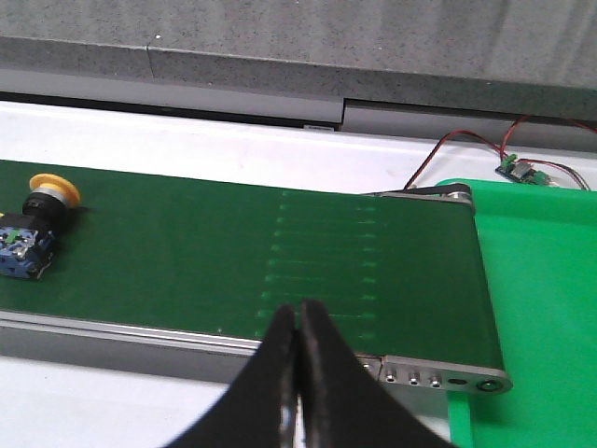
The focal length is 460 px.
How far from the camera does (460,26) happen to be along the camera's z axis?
23.13 inches

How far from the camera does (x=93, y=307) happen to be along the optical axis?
0.318 m

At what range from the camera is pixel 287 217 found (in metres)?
0.381

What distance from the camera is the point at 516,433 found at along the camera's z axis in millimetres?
330

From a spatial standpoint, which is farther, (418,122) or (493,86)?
(418,122)

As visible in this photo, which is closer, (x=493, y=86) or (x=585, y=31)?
(x=493, y=86)

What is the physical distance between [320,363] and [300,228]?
29.1cm

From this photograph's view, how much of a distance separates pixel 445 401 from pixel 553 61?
1.337 ft

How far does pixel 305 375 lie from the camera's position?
0.089 metres

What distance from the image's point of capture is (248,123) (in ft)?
1.924

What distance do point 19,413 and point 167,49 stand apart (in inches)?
15.00

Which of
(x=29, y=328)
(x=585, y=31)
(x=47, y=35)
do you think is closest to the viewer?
(x=29, y=328)

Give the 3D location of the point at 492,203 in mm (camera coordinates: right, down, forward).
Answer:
(203, -9, 474)

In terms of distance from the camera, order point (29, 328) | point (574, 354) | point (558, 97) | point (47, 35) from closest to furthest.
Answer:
point (29, 328) → point (574, 354) → point (558, 97) → point (47, 35)

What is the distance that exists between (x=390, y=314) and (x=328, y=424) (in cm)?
26.5

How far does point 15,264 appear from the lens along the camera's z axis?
32.3 cm

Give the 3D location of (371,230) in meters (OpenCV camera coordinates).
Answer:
(0.062, 0.014, 0.374)

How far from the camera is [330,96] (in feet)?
1.817

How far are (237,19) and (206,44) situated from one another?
0.075 m

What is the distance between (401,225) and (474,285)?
0.239ft

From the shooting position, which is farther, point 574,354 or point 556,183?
point 556,183

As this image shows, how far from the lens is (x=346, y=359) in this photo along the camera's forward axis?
8.4 cm

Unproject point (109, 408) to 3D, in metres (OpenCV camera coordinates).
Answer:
(-0.135, 0.142, 0.337)
